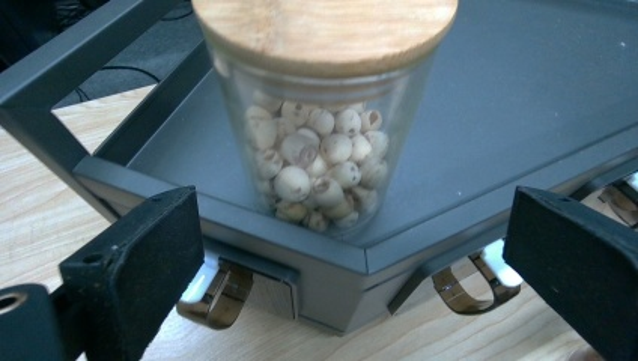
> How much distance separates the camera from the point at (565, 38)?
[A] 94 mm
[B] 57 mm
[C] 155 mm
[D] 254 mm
[D]
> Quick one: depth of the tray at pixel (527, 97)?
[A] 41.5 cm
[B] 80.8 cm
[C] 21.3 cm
[C]
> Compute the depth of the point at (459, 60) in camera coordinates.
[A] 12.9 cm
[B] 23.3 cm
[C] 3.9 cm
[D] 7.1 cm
[B]
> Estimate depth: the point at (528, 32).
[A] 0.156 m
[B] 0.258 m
[B]
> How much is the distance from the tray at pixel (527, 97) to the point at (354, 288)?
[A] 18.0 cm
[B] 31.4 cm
[A]
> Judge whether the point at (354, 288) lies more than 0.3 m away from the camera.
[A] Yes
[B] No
[B]
